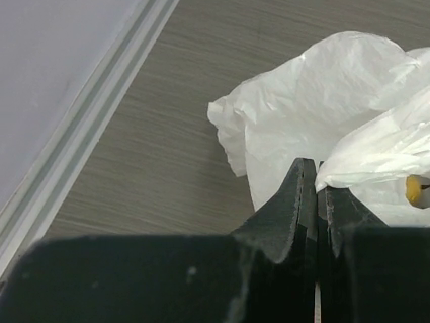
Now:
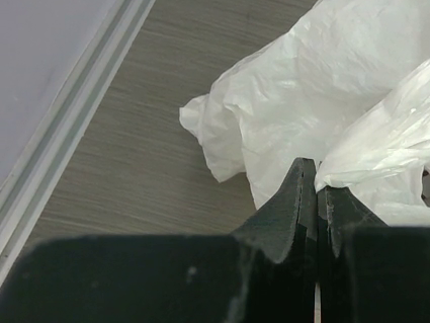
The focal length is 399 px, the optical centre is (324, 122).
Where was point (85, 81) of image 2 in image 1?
[101, 89]
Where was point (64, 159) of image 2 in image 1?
[79, 163]
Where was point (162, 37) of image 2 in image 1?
[176, 50]
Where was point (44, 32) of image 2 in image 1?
[65, 42]
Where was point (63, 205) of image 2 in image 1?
[77, 207]
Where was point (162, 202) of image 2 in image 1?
[172, 206]
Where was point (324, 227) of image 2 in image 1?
on the gripper
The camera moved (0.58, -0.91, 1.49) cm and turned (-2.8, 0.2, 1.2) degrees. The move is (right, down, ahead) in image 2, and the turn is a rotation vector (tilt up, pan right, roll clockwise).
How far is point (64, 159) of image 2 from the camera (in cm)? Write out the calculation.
In image 1: (79, 163)
Lens distortion: small
Without the rotation = (79, 163) rotated by (2.8, -0.2, -1.2) degrees = (79, 149)
Shift in x = 79 - 64 = 15 px
Pixels from centre = 79 - 324 = -245 px
Depth = (focal length × move right - pixels from centre × move ahead) / shift = (399 × 0.58 - (-245) × 1.49) / 15 = (231.42 - (-365.05)) / 15 = 596.47 / 15 = 39.8 cm
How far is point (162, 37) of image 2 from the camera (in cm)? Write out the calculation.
In image 1: (176, 50)
Lens distortion: small
Without the rotation = (176, 50) rotated by (2.8, -0.2, -1.2) degrees = (171, 33)
Shift in x = 171 - 162 = 9 px, too small to triangulate
Depth by eye ≈ 46.0 cm
